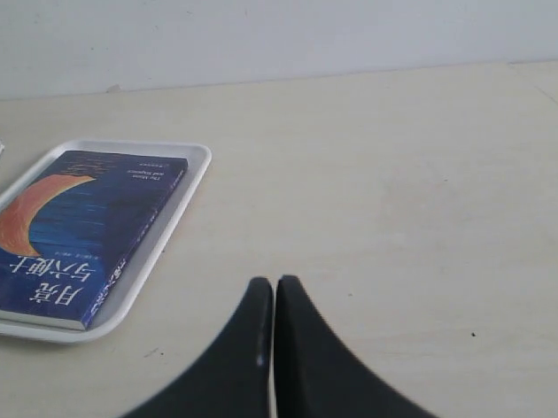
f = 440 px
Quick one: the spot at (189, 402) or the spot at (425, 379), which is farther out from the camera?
the spot at (425, 379)
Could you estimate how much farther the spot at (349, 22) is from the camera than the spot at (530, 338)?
0.312 m
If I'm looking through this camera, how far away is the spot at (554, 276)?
0.331 m
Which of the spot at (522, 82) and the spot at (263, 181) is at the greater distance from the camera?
the spot at (522, 82)
